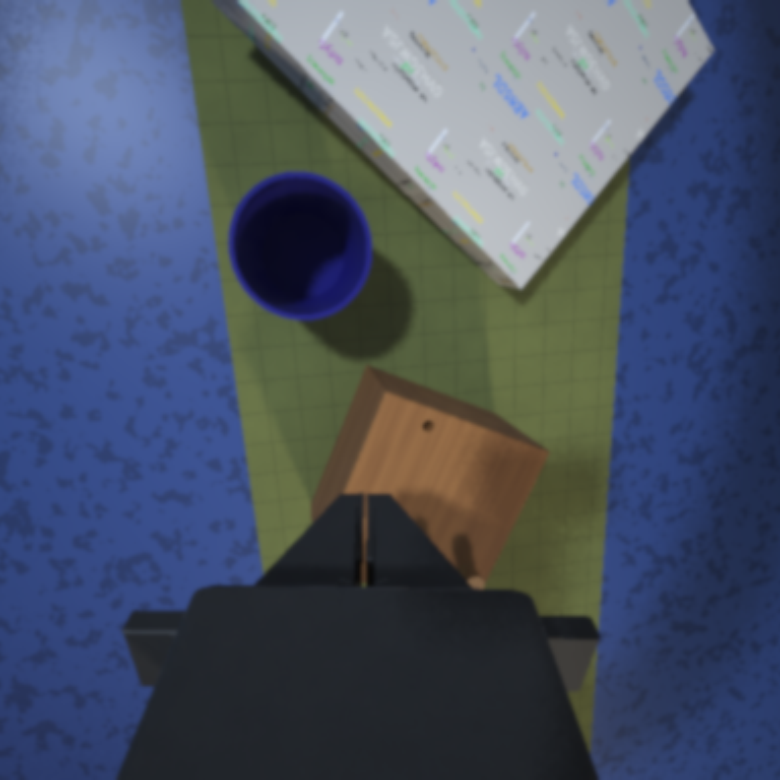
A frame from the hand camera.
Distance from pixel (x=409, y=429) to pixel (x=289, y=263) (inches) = 4.5
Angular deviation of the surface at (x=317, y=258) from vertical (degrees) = 90
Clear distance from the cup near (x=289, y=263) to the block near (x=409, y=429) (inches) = 1.6
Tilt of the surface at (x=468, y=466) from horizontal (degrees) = 0
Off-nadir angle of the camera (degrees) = 17
